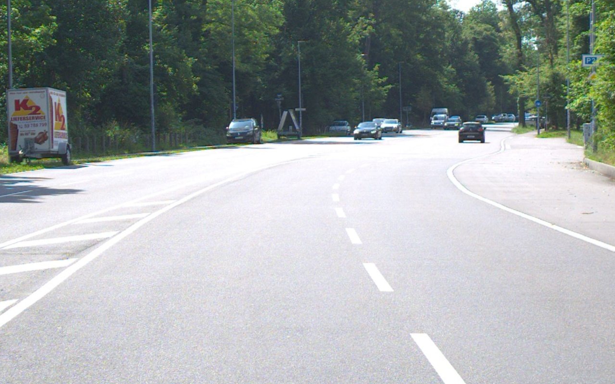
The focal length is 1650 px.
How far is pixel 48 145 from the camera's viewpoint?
5232 centimetres

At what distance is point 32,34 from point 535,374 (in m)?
54.4

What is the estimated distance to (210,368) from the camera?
10259 millimetres

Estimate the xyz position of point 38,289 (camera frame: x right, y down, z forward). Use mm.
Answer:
(-2410, 872, 14796)

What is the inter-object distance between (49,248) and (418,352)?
9.15m

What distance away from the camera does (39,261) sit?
1771cm

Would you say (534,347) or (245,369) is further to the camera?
(534,347)

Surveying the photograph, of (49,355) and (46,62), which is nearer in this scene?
(49,355)

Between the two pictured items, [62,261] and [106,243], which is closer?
[62,261]

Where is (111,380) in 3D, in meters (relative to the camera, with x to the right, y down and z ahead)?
(-1.14, 1.09, 9.63)

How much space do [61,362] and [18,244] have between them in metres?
9.95

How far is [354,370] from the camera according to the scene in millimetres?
10409

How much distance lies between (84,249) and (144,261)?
168 centimetres

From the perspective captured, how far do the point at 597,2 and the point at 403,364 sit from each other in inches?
2199

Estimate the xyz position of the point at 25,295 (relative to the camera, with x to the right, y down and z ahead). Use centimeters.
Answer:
(-245, 90, 1438)

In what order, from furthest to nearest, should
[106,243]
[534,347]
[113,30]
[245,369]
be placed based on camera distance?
1. [113,30]
2. [106,243]
3. [534,347]
4. [245,369]

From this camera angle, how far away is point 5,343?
37.1ft

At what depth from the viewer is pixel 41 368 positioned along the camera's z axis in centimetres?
1016

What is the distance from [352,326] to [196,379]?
3.02m

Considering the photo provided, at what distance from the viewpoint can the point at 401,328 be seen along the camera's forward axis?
12.3m

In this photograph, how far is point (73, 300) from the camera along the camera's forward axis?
548 inches

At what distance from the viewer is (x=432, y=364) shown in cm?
1047

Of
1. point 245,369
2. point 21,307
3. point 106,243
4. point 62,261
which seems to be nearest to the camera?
point 245,369
